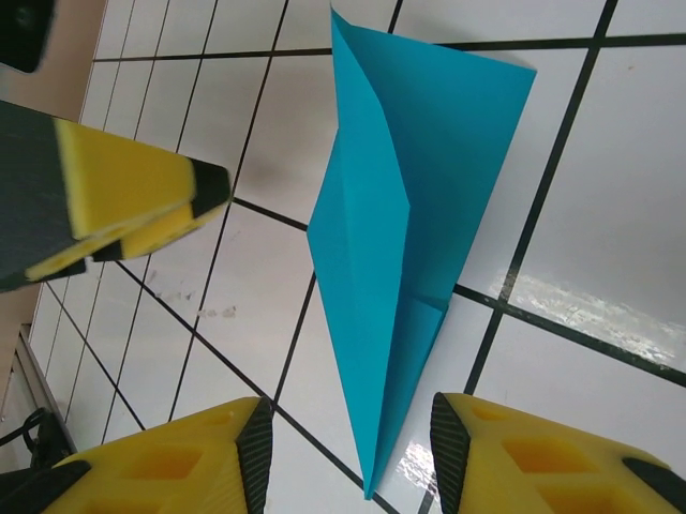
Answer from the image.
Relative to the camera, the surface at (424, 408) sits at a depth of 17.7 cm.
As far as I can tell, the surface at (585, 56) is 15.0 cm from the camera.
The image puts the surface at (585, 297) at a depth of 14.2 cm.
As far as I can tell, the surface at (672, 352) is 12.5 cm from the camera.
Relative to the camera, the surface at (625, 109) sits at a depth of 14.0 cm.
